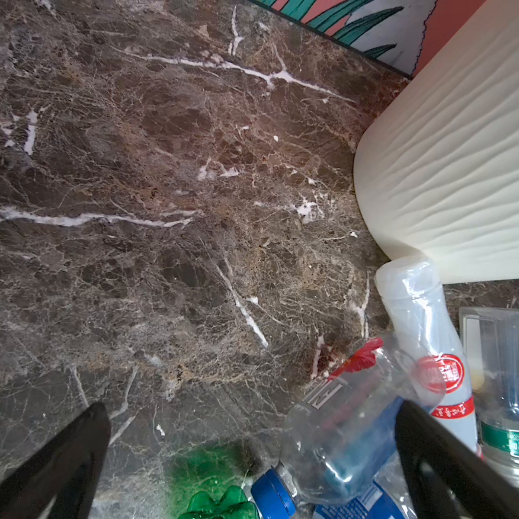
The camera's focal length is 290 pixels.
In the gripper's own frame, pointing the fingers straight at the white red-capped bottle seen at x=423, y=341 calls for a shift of 16.2 centimetres right and 10.6 centimetres down.
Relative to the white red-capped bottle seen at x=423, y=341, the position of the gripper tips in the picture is lower.
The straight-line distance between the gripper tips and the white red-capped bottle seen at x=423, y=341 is 24.3 centimetres.
